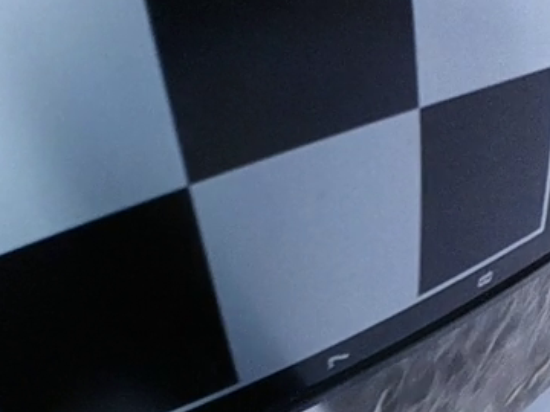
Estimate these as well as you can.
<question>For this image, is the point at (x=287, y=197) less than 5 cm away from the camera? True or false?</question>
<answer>false</answer>
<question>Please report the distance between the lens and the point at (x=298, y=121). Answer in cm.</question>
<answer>6.4 cm</answer>
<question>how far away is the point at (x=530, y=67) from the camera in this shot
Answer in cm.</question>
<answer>8.1 cm</answer>
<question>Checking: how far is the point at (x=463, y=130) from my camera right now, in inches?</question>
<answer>3.1 in</answer>
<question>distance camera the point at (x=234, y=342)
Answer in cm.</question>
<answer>7.5 cm</answer>
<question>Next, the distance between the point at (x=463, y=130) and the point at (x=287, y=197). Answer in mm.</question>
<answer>32 mm</answer>
